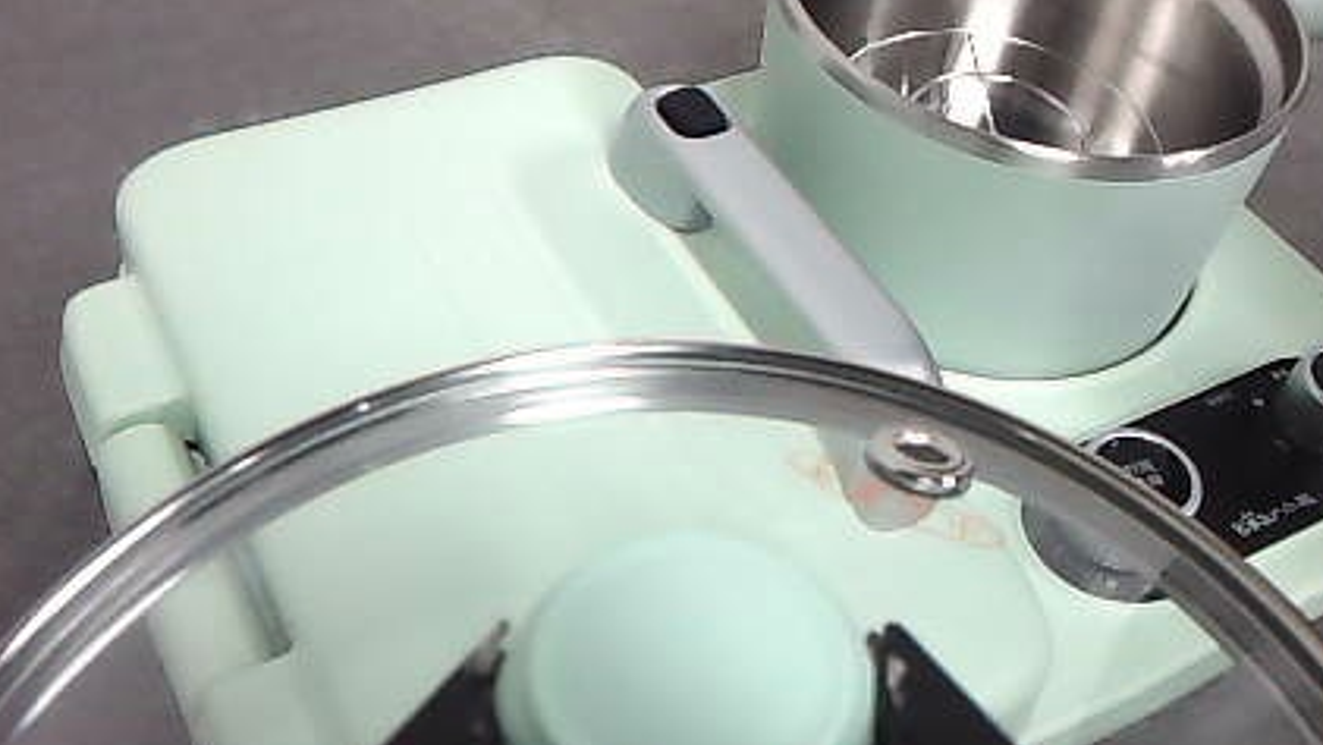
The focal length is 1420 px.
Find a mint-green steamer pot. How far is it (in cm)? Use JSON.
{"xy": [1032, 80], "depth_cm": 48.2}
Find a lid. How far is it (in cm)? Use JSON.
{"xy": [598, 504], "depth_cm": 18.6}
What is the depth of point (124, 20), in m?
0.585
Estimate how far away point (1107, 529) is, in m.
0.179
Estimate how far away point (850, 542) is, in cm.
19.1
